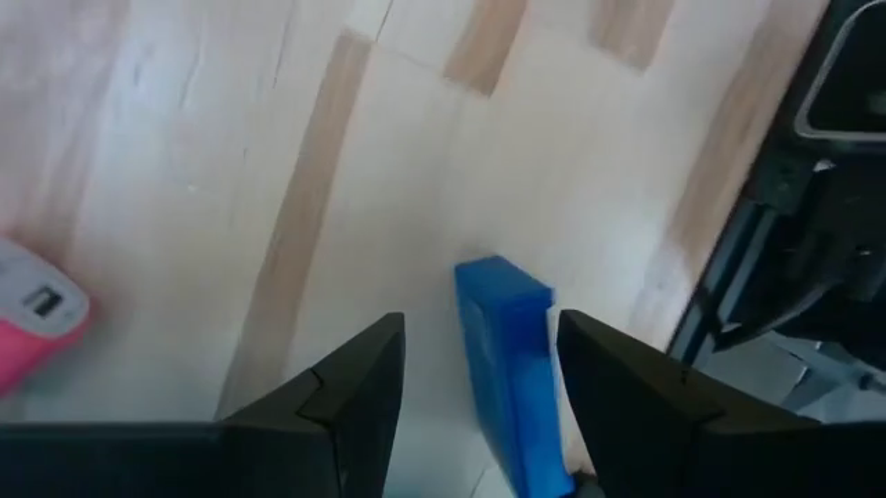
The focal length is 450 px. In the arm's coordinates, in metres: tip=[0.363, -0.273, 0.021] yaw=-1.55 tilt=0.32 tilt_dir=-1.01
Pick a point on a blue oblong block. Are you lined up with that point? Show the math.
Blue oblong block: pixel (507, 367)
Going straight down, the gripper lands at: (487, 331)
Gap right in the picture ≈ 0.003 m
Gap up in the picture ≈ -0.007 m
Picture right, in the arm's axes = (cos(yaw), sin(yaw)) = (cos(-1.55), sin(-1.55)) = (0.021, -1.000)
Picture up, in the arm's axes = (-sin(yaw), cos(yaw)) = (1.000, 0.021)
Move = gap right × picture right + gap up × picture up = 0.003 × (0.021, -1.000) + (-0.007) × (1.000, 0.021) = (-0.007, -0.003) m
Goal = tip + move = (0.363, -0.273) + (-0.007, -0.003) = (0.356, -0.276) m
Length of the move = √((-0.007)² + (-0.003)²) = 0.008 m
Lined up (within 0.02 m)? 0.008 < 0.02, so yes
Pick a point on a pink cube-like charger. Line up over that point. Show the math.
Pink cube-like charger: pixel (35, 321)
Going straight down, the gripper lands at: (487, 331)
Gap right in the picture ≈ -0.095 m
Gap up in the picture ≈ 0.009 m
Picture right, in the arm's axes = (cos(yaw), sin(yaw)) = (cos(-1.55), sin(-1.55)) = (0.021, -1.000)
Picture up, in the arm's axes = (-sin(yaw), cos(yaw)) = (1.000, 0.021)
Move = gap right × picture right + gap up × picture up = -0.095 × (0.021, -1.000) + 0.009 × (1.000, 0.021) = (0.007, 0.095) m
Goal = tip + move = (0.363, -0.273) + (0.007, 0.095) = (0.370, -0.178) m
Length of the move = √(0.007² + 0.095²) = 0.095 m
Already lined up (within 0.02 m)? 0.095 ≥ 0.02, so no
